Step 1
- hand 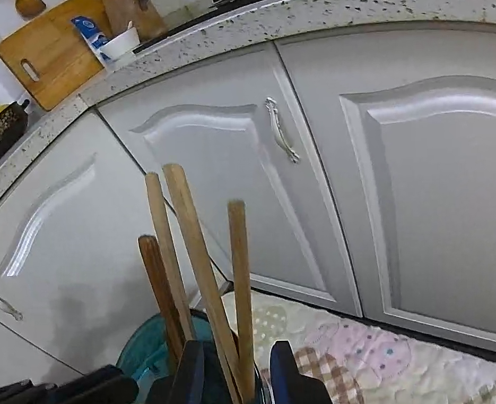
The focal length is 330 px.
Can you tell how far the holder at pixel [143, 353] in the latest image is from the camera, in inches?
7.9 inches

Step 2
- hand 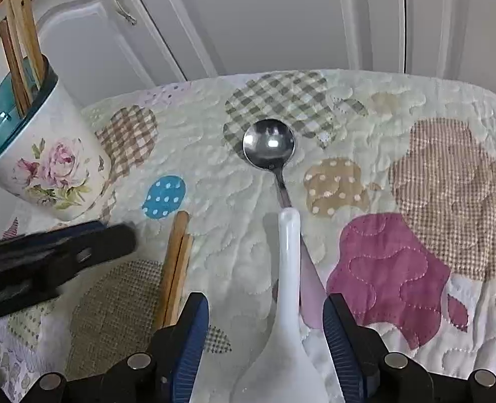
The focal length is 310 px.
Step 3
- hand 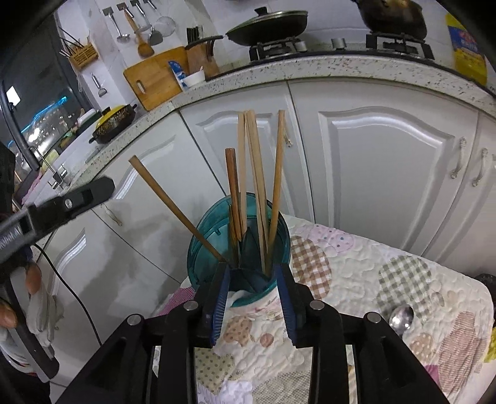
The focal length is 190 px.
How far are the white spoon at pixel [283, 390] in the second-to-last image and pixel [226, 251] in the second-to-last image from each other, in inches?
3.9 inches

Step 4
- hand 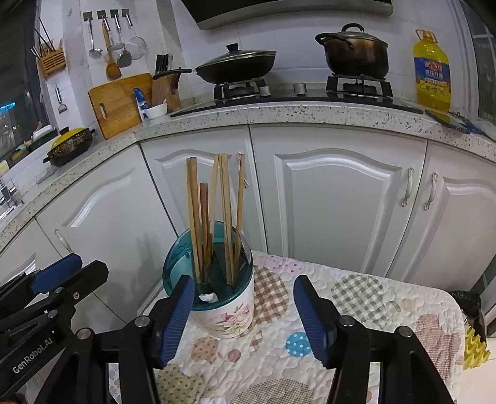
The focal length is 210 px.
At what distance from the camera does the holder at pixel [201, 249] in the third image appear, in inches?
9.1 inches

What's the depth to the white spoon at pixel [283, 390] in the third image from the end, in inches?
5.9 inches

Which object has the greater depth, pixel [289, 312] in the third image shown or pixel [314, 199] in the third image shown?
pixel [314, 199] in the third image shown

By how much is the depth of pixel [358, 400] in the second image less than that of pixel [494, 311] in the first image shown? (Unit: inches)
15.3 inches

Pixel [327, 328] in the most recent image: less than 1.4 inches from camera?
no

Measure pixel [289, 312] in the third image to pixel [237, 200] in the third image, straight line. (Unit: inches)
6.1 inches

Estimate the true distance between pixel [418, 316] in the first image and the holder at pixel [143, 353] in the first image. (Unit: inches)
24.4 inches

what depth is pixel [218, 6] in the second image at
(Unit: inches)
18.0 inches

